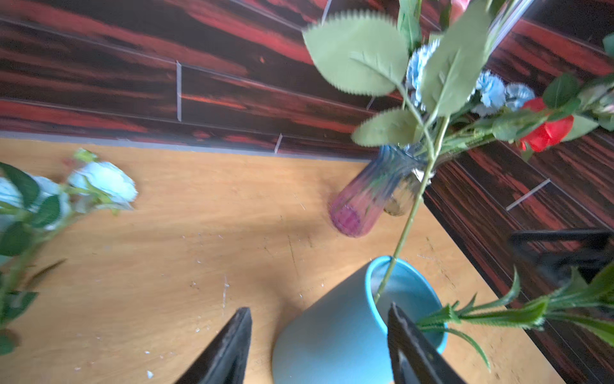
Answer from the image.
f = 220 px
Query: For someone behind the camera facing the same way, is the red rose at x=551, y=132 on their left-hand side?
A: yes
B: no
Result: B
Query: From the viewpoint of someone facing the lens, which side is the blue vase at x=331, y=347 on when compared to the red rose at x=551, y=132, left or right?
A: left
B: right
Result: B
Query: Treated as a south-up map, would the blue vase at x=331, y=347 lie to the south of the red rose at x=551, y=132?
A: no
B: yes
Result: A
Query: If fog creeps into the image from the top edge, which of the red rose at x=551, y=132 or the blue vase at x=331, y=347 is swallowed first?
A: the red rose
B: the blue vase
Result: A
